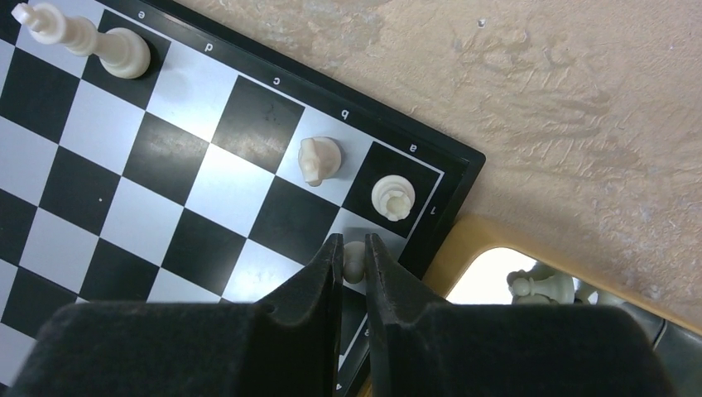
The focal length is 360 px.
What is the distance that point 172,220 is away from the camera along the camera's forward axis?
6.34 inches

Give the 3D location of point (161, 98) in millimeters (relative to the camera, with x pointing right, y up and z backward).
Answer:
(-84, 45, -153)

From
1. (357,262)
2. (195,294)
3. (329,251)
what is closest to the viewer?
(329,251)

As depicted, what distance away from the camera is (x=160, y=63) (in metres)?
0.151

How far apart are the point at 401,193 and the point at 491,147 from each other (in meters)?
0.052

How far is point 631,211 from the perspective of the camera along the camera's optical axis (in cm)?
16.4

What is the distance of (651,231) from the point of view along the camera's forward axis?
0.165m

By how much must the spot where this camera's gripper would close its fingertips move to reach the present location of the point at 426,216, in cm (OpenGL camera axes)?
(3.1, 1.0, -0.4)

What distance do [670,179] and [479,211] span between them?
3.39 inches

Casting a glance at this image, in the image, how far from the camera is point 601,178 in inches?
6.40

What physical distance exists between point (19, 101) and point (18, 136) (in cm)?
1.5

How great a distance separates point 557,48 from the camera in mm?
156

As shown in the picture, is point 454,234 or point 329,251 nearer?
point 329,251

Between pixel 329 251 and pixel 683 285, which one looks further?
pixel 683 285

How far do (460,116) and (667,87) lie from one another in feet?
0.295

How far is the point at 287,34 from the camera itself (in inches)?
6.38

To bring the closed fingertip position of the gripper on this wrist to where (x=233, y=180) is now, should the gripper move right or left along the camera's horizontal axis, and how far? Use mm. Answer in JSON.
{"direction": "left", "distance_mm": 52}

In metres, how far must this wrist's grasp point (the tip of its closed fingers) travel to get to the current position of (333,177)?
0.028

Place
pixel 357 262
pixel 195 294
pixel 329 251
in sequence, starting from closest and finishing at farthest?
pixel 329 251, pixel 357 262, pixel 195 294

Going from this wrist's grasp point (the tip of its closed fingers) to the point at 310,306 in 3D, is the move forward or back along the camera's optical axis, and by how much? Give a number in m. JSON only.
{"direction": "back", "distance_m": 0.075}

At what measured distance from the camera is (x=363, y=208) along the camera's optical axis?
0.508ft

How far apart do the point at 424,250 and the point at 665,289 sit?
119 millimetres

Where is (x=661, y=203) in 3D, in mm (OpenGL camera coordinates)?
(139, 1, -162)

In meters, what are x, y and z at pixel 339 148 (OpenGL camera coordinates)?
(-0.008, 0.024, -0.152)

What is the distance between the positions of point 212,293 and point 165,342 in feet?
0.478

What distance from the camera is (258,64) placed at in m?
0.149

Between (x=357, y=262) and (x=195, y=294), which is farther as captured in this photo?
(x=195, y=294)
